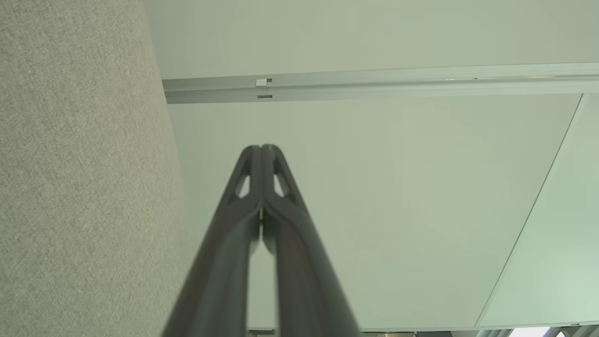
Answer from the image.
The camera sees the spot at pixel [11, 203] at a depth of 14cm.
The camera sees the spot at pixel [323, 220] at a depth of 91cm.
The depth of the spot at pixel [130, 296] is 28cm.
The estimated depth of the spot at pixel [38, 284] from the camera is 17cm.
